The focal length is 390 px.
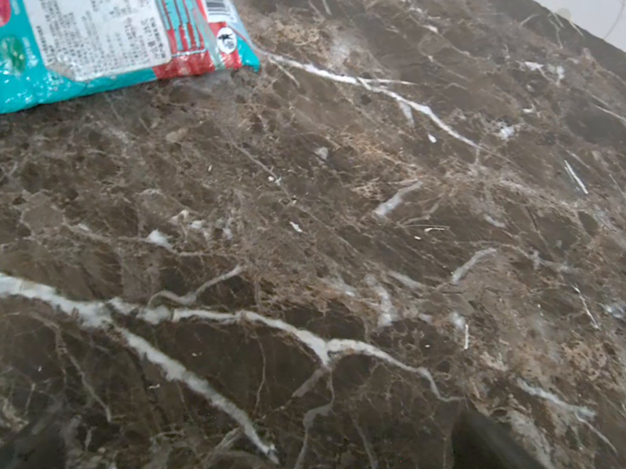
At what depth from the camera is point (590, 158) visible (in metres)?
0.328

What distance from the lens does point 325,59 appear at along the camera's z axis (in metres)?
0.260

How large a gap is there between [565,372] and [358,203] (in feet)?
0.458

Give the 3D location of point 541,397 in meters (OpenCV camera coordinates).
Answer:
(0.114, 0.077, 0.225)

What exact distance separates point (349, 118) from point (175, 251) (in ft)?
0.443

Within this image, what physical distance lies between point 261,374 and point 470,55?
0.924 ft

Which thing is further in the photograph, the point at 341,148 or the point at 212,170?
the point at 341,148

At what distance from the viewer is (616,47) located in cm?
46.3

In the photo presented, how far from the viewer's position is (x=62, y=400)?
0.453 feet

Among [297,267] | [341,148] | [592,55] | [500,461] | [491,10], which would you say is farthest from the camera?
[592,55]

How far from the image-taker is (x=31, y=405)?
5.25 inches

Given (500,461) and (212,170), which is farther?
(212,170)

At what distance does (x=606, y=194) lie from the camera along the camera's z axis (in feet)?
1.040

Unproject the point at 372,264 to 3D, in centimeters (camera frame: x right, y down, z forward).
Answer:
(2.9, 1.4, 21.5)

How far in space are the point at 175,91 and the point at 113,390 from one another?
0.143m

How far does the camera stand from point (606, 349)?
0.257m

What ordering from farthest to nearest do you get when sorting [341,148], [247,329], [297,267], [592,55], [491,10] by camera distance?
1. [592,55]
2. [491,10]
3. [341,148]
4. [297,267]
5. [247,329]

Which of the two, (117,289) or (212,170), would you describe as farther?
(212,170)

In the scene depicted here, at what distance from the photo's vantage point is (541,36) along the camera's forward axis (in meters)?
0.377

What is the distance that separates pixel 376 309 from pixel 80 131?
16.8cm

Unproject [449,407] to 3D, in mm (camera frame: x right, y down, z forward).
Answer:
(62, 76, 202)

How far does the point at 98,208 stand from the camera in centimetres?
16.7

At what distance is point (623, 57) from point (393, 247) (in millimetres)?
359
